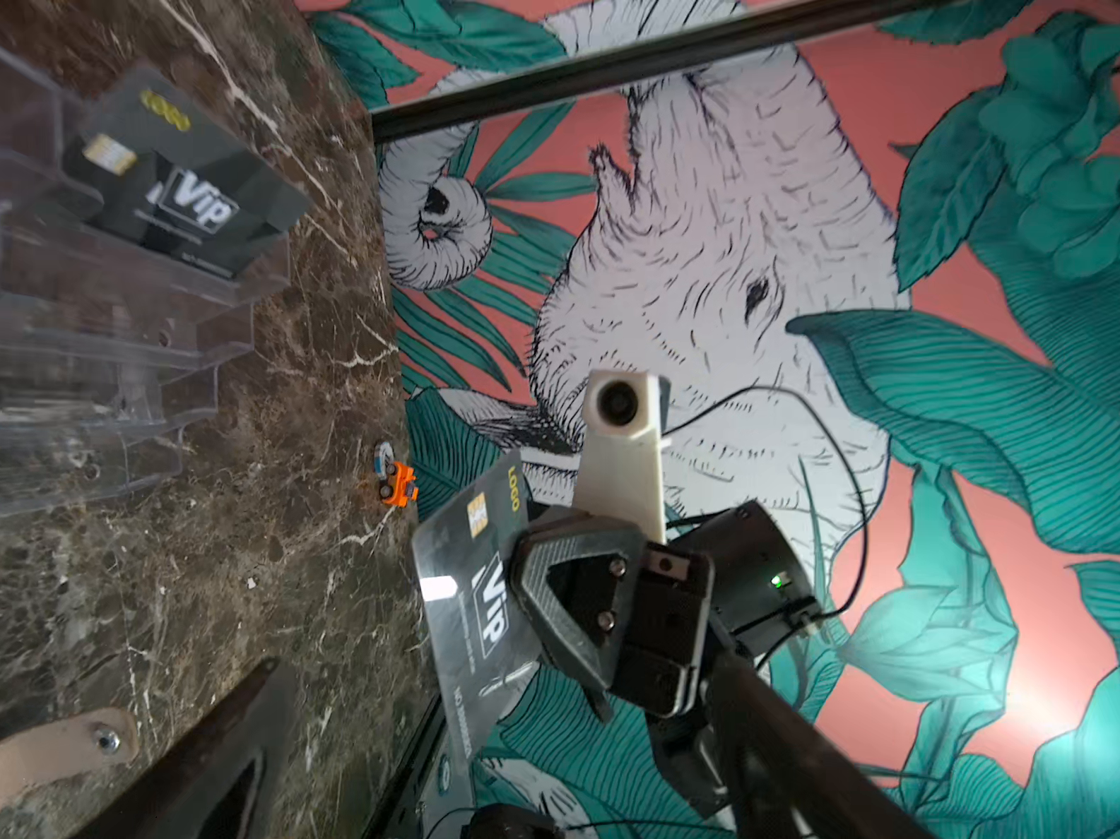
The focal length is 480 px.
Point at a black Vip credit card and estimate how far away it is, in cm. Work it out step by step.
Pixel: (201, 201)
Edges: (81, 123), (248, 263)
Span in pixels = √((248 - 81)² + (263 - 123)²) = 218 px
True span ≈ 7.8 cm
Distance = focal length × true span / span in pixels = 480 × 7.8 / 218 = 17.2 cm
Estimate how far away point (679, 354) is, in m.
0.645
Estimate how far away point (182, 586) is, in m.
0.254
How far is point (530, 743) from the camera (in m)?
0.684
